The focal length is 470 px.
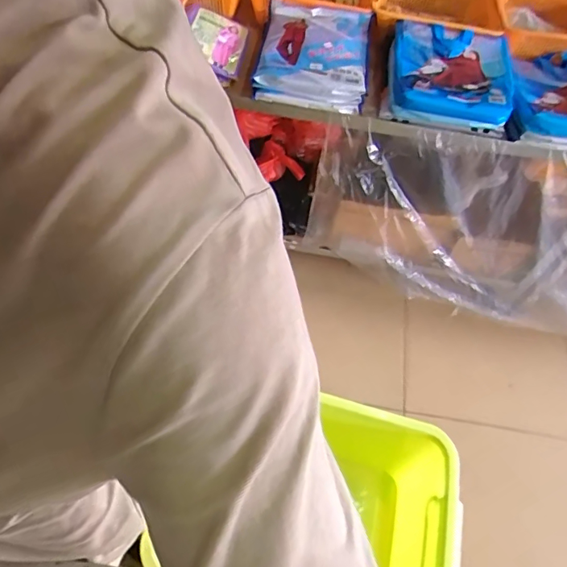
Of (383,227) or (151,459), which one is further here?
(383,227)

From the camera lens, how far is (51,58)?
0.15m

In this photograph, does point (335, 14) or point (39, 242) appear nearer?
point (39, 242)

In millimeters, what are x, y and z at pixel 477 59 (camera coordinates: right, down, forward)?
(497, -576, 1207)

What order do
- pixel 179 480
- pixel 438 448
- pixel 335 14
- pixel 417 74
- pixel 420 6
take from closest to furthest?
pixel 179 480, pixel 438 448, pixel 417 74, pixel 335 14, pixel 420 6

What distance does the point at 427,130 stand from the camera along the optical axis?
120.5cm

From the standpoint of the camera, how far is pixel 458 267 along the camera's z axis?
1.54 m

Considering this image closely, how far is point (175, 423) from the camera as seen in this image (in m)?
0.17

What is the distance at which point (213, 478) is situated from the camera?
0.17 metres

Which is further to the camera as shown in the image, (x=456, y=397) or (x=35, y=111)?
(x=456, y=397)

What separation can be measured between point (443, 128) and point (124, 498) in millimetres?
1086

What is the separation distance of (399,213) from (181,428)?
1.31 meters

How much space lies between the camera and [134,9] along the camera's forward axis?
6.57 inches

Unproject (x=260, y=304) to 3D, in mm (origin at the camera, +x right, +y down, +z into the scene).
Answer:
(-8, 7, 168)

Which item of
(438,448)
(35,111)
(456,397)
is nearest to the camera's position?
(35,111)

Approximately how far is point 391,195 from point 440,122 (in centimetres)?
23.5

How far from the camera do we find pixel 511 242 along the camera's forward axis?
4.774ft

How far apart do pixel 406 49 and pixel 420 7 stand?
0.49 m

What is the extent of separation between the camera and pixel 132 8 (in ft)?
0.55

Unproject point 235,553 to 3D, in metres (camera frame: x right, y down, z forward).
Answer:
(-0.018, 0.100, 0.174)

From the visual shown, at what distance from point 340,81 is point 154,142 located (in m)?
1.11

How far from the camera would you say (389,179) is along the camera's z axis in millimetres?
1292
